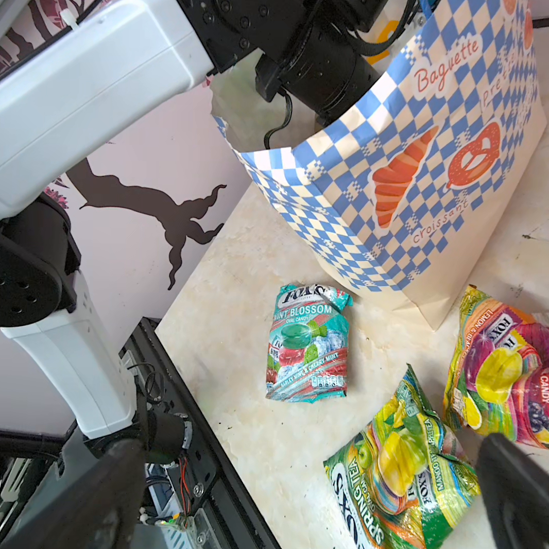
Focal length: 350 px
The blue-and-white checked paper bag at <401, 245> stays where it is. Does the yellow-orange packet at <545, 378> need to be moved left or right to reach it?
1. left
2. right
1
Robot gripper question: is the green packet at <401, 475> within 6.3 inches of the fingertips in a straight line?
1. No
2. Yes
1
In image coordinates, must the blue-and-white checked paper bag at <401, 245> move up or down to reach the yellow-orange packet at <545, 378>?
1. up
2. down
2
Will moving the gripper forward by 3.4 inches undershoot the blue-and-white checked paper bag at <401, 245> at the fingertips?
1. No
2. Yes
2
